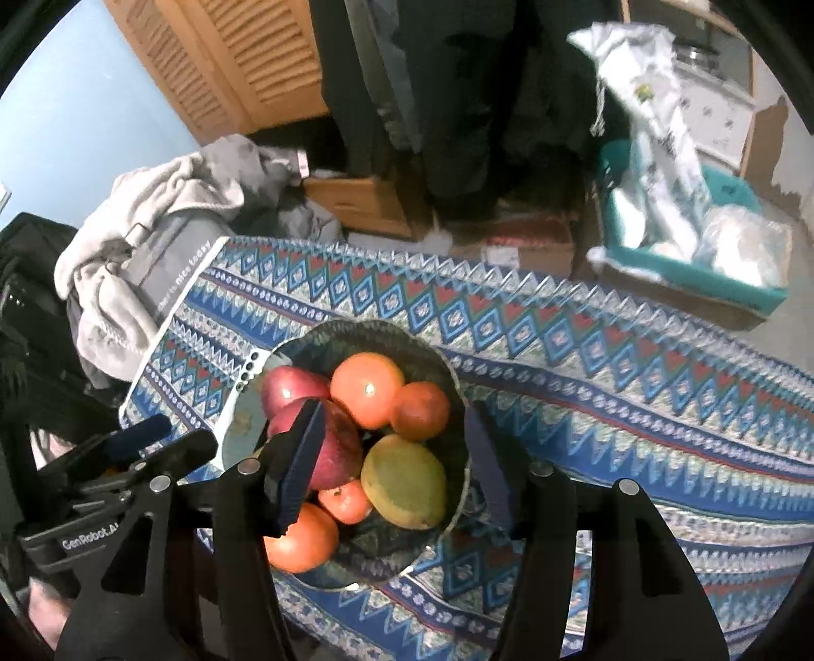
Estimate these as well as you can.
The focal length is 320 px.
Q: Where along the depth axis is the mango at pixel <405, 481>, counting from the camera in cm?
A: 19.4cm
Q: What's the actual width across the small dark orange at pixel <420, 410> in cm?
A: 4.4cm
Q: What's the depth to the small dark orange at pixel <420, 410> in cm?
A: 22.6cm
